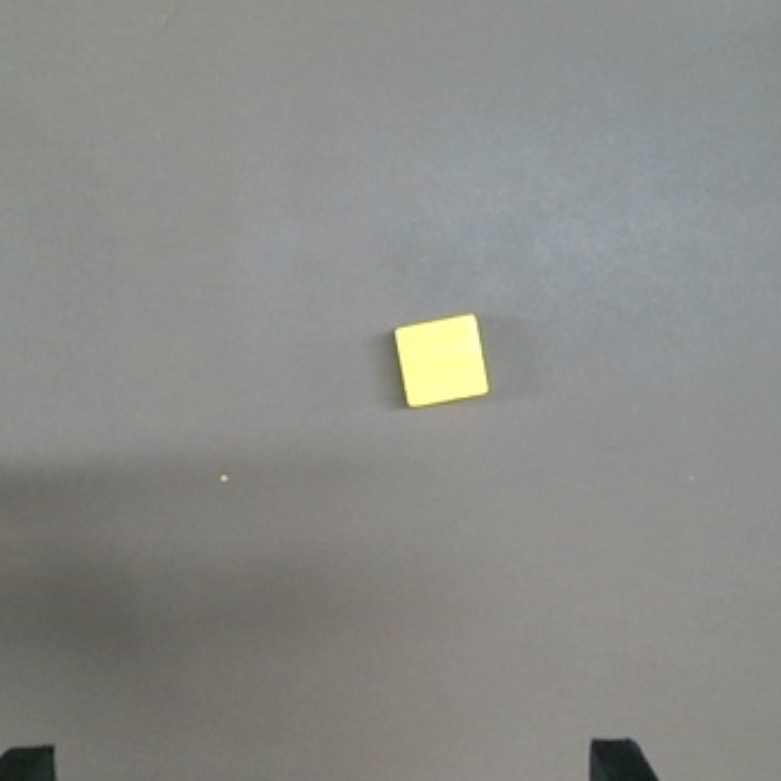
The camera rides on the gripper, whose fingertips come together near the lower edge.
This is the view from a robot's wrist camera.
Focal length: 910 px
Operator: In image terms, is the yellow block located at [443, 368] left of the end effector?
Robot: No.
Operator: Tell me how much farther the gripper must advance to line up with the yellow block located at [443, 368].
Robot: 15.9in.
